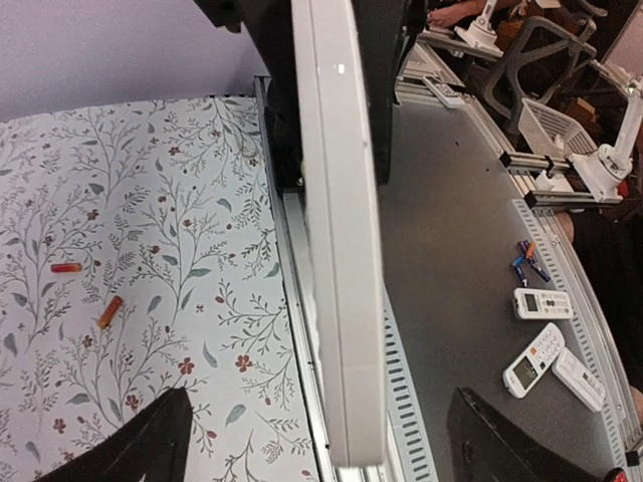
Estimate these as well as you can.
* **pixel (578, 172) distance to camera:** 70 cm.
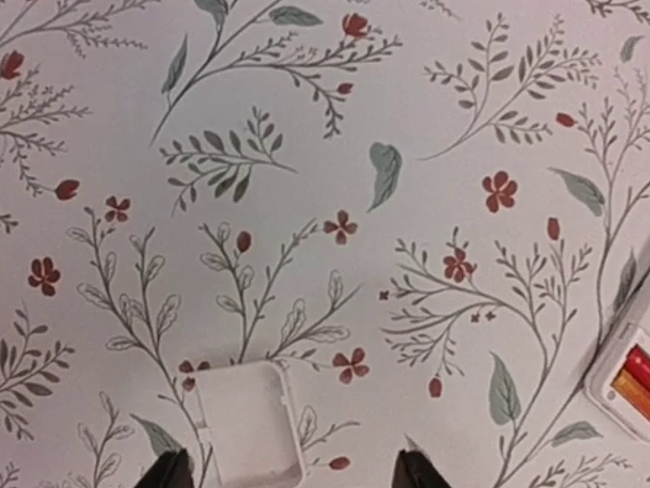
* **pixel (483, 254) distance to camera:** 20 cm.
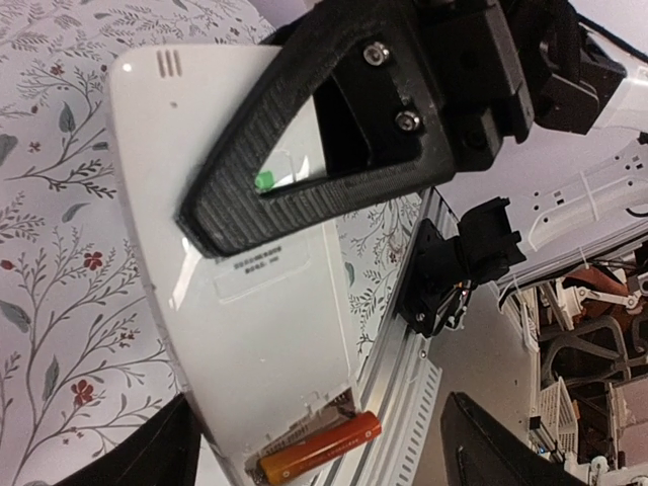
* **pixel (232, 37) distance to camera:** 40 cm.
